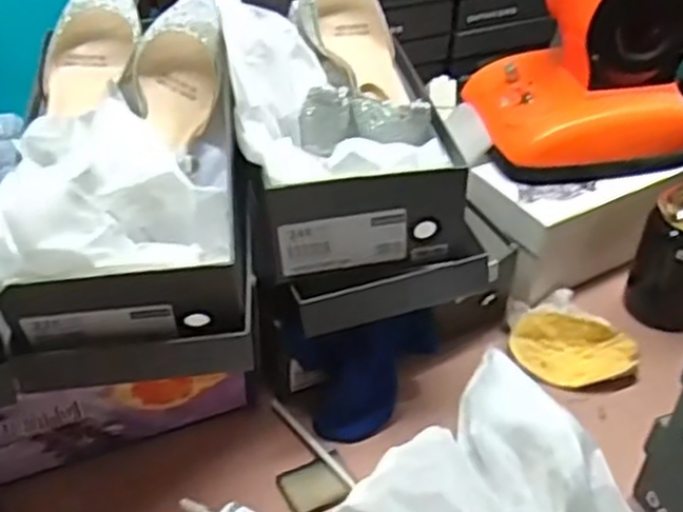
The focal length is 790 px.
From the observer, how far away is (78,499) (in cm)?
63.8

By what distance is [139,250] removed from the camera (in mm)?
512

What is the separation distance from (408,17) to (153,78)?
1.706 ft

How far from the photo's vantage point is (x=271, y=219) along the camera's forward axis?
599 millimetres

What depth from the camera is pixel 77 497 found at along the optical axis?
639mm

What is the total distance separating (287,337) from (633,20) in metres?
0.456

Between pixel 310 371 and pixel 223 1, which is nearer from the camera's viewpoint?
pixel 223 1

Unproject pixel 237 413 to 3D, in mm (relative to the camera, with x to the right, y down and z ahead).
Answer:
(-94, 143, 718)

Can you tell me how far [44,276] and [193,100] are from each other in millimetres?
232

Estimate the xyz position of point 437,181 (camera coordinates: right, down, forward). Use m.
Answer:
(0.075, -0.058, 0.612)

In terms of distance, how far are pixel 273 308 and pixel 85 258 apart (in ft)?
0.694

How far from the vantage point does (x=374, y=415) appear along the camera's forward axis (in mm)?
704

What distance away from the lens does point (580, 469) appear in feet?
1.980

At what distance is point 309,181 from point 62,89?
231 millimetres

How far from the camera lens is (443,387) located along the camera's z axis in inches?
28.90

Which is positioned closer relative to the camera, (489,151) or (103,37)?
(103,37)

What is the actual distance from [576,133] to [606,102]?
0.144ft

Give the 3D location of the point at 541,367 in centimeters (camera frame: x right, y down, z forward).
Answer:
(19.1, 10.6, 75.9)

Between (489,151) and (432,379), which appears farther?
(489,151)

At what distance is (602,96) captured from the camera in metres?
0.795

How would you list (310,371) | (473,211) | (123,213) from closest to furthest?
(123,213)
(310,371)
(473,211)

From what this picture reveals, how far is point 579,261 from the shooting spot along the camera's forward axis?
2.724ft

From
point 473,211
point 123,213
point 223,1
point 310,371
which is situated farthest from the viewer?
point 473,211
